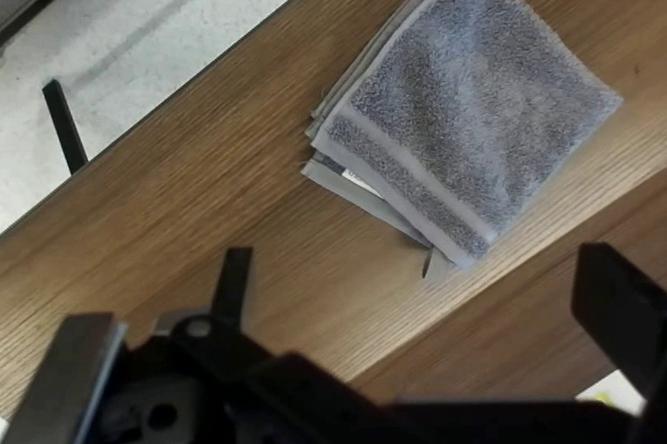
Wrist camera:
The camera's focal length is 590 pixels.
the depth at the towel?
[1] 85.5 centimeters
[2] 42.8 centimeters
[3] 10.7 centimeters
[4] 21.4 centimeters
2
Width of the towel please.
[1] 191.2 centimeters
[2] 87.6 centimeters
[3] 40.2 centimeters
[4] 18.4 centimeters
4
